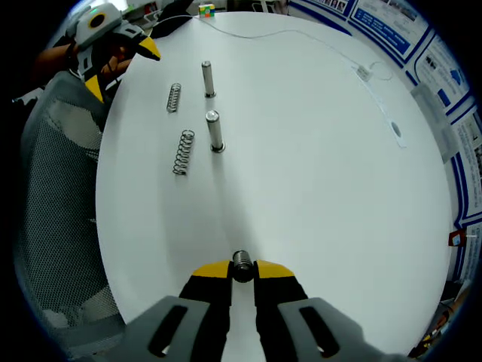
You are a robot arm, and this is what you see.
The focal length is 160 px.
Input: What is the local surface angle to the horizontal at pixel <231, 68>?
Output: around 0 degrees
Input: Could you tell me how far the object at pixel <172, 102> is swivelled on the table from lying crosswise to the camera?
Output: around 85 degrees
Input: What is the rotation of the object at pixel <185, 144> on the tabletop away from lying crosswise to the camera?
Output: around 85 degrees
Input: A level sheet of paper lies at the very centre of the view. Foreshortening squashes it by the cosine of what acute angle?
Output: around 16 degrees
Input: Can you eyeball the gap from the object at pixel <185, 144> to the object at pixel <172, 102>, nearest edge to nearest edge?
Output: around 38 millimetres
